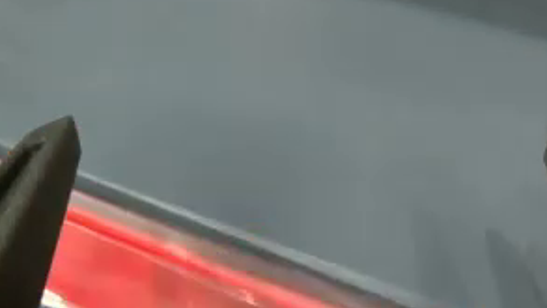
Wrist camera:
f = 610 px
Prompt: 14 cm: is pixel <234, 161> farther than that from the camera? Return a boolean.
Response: true

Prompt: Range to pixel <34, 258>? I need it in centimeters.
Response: The depth is 9.8 cm.

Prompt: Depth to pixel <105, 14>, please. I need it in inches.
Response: Looks like 9.0 in.

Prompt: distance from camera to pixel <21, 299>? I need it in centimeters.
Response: 9.3 cm from the camera.

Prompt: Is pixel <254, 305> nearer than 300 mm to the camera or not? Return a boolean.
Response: true

